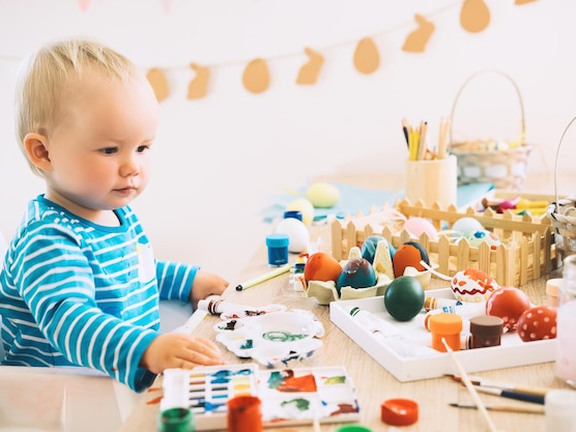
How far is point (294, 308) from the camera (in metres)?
0.96

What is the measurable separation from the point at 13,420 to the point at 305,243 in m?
0.58

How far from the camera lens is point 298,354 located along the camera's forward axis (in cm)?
76

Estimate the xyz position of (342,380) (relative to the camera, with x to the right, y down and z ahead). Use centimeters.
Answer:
(5, 16, 70)

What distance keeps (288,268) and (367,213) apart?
0.43 meters

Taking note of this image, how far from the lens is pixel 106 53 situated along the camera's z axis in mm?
1011

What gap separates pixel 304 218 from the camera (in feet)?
4.92

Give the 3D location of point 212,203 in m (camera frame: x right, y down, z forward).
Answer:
(-0.25, -0.04, 2.38)

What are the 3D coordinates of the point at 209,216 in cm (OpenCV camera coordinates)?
(-27, 0, 239)

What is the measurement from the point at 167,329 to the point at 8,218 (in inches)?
59.3

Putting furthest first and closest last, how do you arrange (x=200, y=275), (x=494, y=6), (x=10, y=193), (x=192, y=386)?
(x=10, y=193)
(x=494, y=6)
(x=200, y=275)
(x=192, y=386)

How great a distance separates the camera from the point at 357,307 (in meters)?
0.90

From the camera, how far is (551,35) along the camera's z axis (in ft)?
6.51

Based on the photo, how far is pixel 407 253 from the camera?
102cm

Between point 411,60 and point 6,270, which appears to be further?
point 411,60

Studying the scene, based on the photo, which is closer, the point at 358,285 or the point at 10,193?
the point at 358,285

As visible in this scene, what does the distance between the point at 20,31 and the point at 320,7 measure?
1028 mm

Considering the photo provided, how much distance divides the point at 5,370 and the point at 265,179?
1532 millimetres

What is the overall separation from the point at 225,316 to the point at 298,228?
384 mm

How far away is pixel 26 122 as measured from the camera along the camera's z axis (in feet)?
3.31

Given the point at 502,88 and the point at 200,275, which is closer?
the point at 200,275

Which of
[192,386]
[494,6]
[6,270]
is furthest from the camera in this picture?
[494,6]

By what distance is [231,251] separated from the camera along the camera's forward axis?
239cm
